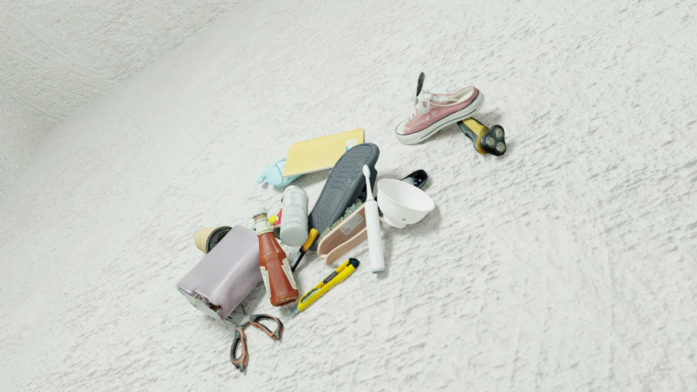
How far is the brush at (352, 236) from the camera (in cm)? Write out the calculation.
Edge pixels: (319, 256), (377, 208)
True span across the view ≈ 15.4 cm
Span in the image = √((377 − 319)² + (256 − 208)²) = 75 px
Focal length ≈ 500 px
Distance = focal length × true span / span in the image = 500 × 15.4 / 75 = 102.7 cm
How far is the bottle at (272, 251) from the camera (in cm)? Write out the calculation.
Edge pixels: (255, 210), (286, 304)
True span across the view ≈ 20.3 cm
Span in the image = √((286 − 255)² + (304 − 210)²) = 99 px
Distance = focal length × true span / span in the image = 500 × 20.3 / 99 = 102.5 cm
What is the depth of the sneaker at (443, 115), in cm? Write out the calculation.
Edge pixels: (395, 136), (481, 92)
True span across the view ≈ 21.1 cm
Span in the image = √((481 − 395)² + (136 − 92)²) = 97 px
Distance = focal length × true span / span in the image = 500 × 21.1 / 97 = 108.8 cm
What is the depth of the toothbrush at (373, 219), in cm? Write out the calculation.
Edge pixels: (366, 164), (379, 273)
True span across the view ≈ 21.3 cm
Span in the image = √((379 − 366)² + (273 − 164)²) = 110 px
Distance = focal length × true span / span in the image = 500 × 21.3 / 110 = 96.8 cm
